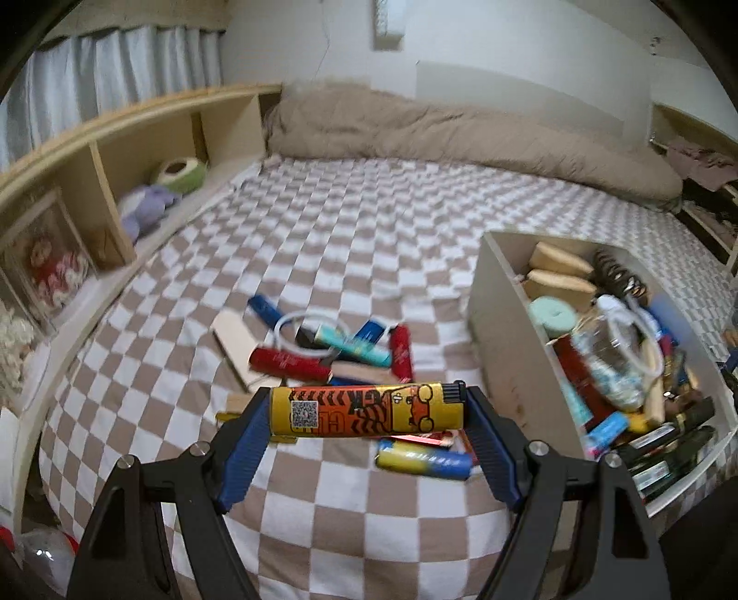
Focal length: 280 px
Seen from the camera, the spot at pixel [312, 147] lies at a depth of 82 cm.
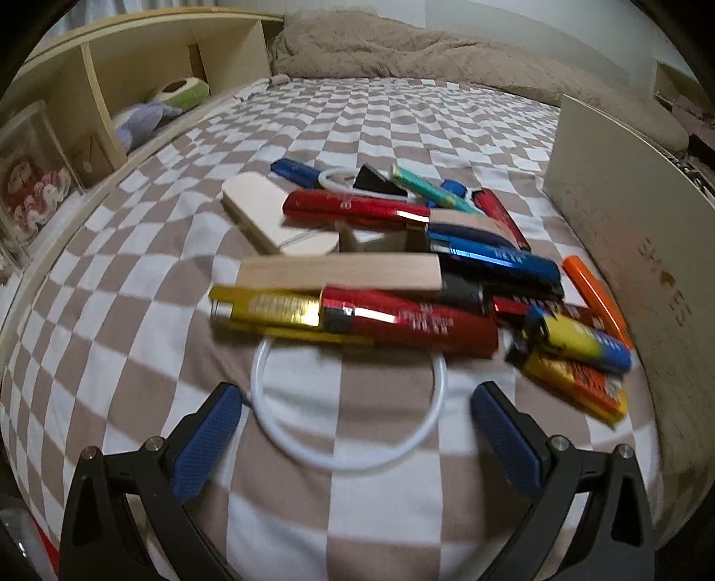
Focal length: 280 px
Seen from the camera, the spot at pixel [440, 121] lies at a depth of 35 cm.
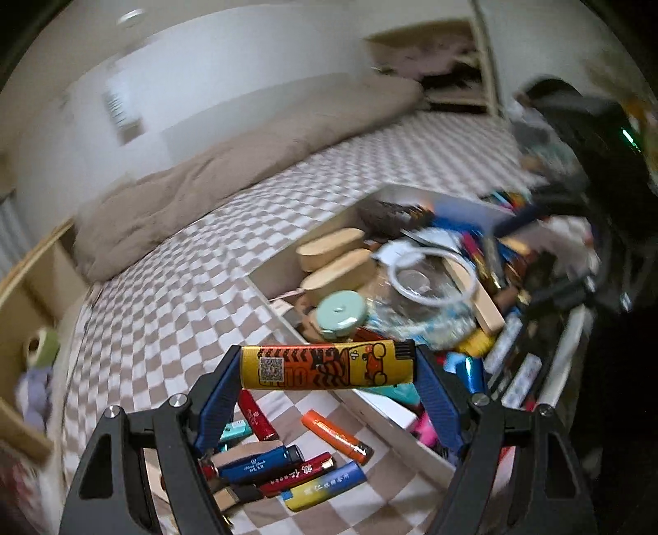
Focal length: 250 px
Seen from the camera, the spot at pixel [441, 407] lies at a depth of 8 cm.
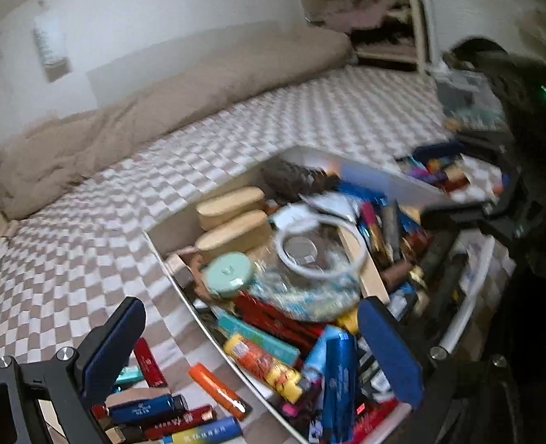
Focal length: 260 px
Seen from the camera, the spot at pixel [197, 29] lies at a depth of 101 cm.
